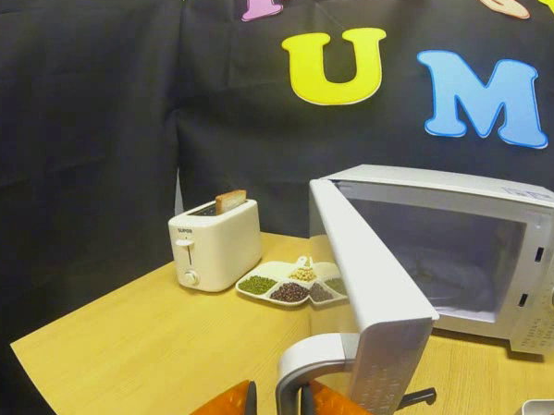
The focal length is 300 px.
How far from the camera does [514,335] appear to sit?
0.978 feet

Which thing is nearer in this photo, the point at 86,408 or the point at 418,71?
the point at 86,408

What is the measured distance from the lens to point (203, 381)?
33.5 cm

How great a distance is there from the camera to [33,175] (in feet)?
2.205

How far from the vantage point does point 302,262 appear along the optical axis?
69.1cm

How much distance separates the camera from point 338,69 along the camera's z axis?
792 mm

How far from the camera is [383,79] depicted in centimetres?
73.3

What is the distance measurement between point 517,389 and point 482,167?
0.611 meters

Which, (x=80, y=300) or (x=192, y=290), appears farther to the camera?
(x=80, y=300)

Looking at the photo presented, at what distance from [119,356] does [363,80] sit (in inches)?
36.44

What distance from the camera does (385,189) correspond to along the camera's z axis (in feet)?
1.248

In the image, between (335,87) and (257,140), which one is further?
(257,140)

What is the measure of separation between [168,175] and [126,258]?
0.381 metres

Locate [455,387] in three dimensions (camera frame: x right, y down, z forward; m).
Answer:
(0.234, 0.248, 0.269)

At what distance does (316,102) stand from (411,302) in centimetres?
84.5

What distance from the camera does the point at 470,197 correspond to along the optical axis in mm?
324

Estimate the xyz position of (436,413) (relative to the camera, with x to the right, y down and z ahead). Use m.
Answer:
(0.190, 0.260, 0.234)
